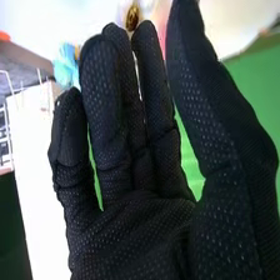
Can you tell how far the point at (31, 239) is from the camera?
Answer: The depth of the point at (31, 239) is 239.6 cm.
